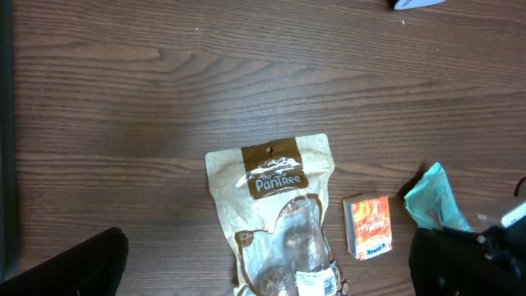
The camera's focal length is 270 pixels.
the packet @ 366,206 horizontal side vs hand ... Right
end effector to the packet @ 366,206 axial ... 7.7 inches
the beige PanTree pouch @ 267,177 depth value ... 12.1 inches
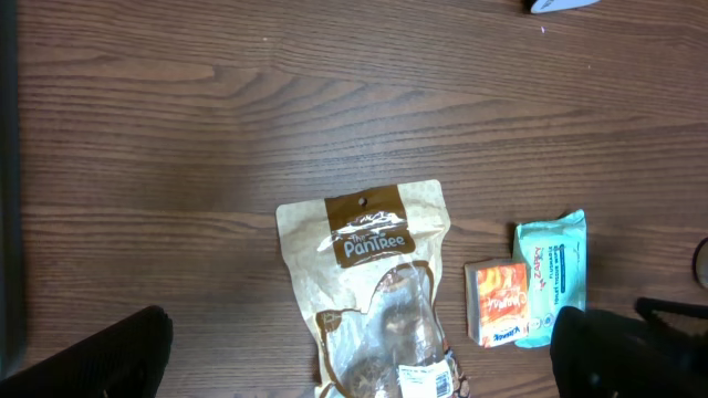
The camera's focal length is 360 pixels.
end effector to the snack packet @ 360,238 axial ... 7.5 inches
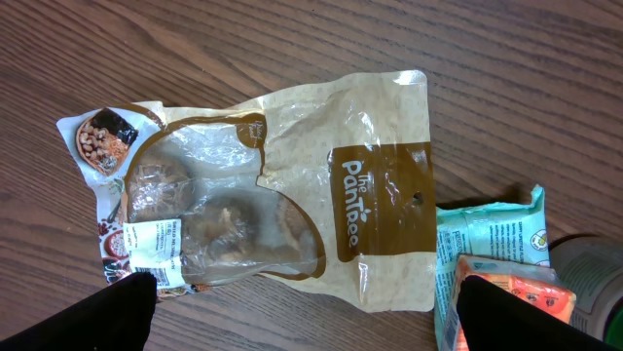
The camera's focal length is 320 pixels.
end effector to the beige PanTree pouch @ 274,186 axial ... 4.2 inches
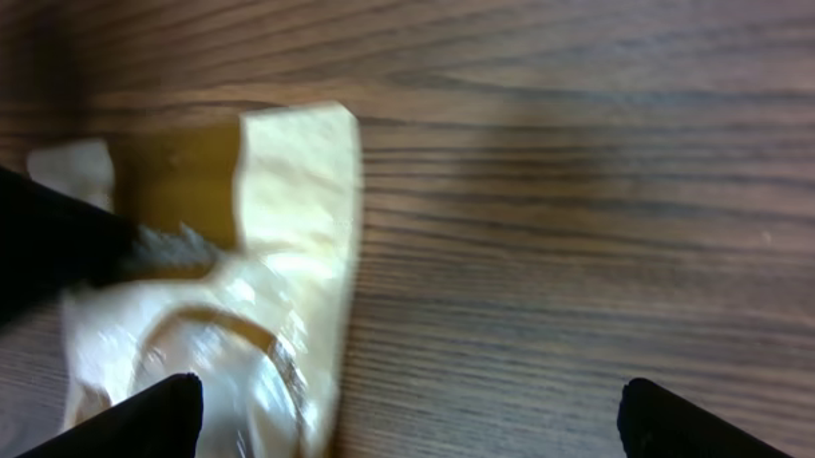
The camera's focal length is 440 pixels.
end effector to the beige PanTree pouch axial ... 2.8 inches
